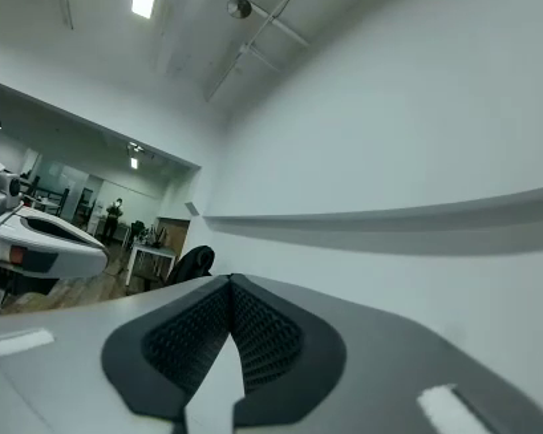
what is distance of the spot at pixel (325,201) to the camera
Answer: 3.4 feet
In this picture, how far from the camera is the spot at pixel (221,112)?
Answer: 9.2 feet
From the camera's point of view, is the spot at pixel (136,74) more than 4 feet away?
Answer: yes
Depth reading at the spot at pixel (238,155)?
Answer: 7.0 feet
Let me check the distance from the spot at pixel (268,73) to the spot at pixel (310,177).
Answer: 5.5 feet
Can you tell how far the spot at pixel (268,73) is from the camera?
Answer: 6.5 feet
